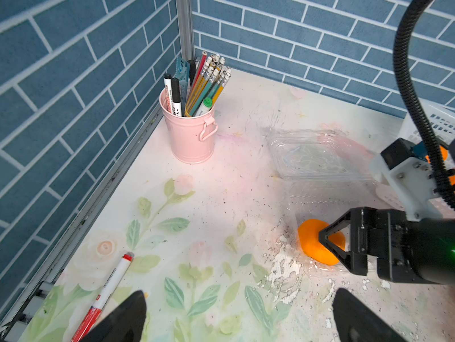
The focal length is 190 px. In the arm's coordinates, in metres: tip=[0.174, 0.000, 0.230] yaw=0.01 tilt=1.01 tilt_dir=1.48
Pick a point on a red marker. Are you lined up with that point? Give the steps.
Red marker: at (108, 293)
Where the gripper would land if it went straight down: (216, 300)
Offset right in the picture ≈ -0.154 m
Offset up in the picture ≈ 0.009 m
Picture right, in the arm's axes = (cos(yaw), sin(yaw)) = (cos(0.01), sin(0.01)) = (1.000, 0.010)
Picture up, in the arm's axes = (-sin(yaw), cos(yaw)) = (-0.010, 1.000)
Move = offset right × picture right + offset up × picture up = -0.154 × (1.000, 0.010) + 0.009 × (-0.010, 1.000) = (-0.154, 0.007) m
New position = tip + move = (0.174, 0.000) + (-0.154, 0.007) = (0.020, 0.007) m
Distance to move = √((-0.154)² + 0.007²) = 0.154 m
Lined up (within 0.02 m)? 0.154 ≥ 0.02, so no
